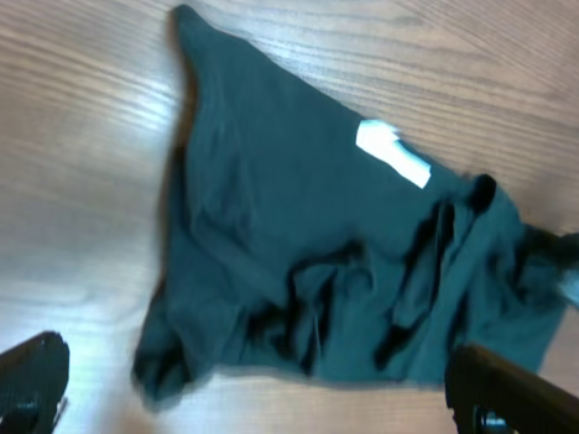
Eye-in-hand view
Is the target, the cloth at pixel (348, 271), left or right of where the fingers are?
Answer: Right.
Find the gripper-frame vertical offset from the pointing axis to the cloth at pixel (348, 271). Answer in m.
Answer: 0.125 m down.
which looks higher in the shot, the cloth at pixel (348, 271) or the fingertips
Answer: The cloth at pixel (348, 271).
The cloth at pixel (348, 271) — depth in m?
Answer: 0.345 m.
